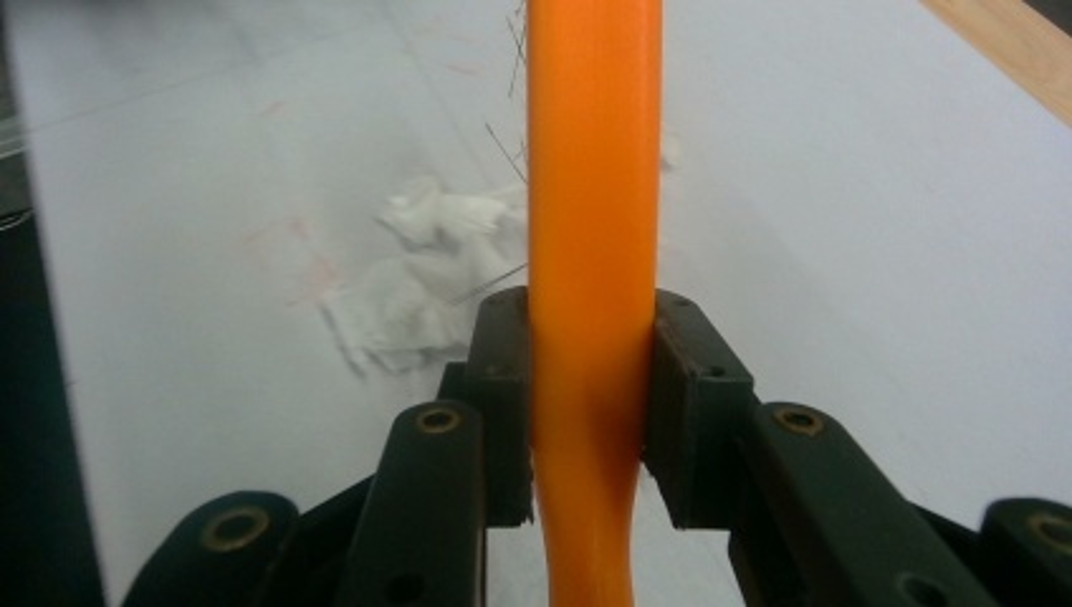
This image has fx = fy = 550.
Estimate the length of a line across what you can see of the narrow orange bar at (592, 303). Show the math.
Actual span ≈ 2.1 cm
Edge pixels: (529, 303), (653, 303)
Apparent span = 653 - 529 = 124 px
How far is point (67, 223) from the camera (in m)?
0.256
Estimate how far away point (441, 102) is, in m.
0.294
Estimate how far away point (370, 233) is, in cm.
25.7
